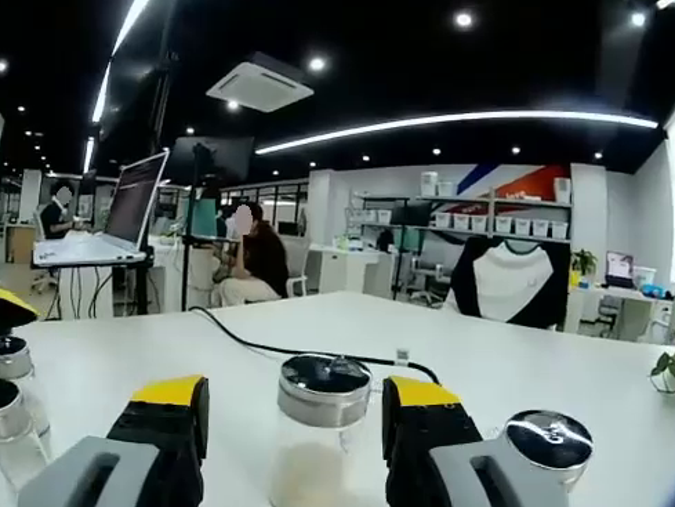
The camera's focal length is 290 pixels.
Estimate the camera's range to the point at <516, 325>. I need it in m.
about 0.727 meters
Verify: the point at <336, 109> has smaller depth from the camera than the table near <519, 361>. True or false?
false
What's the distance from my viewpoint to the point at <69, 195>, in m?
about 2.277 meters
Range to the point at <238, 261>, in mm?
about 1983 millimeters
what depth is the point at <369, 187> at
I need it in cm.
about 554.2 centimeters
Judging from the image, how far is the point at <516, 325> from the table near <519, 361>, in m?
about 0.316 meters
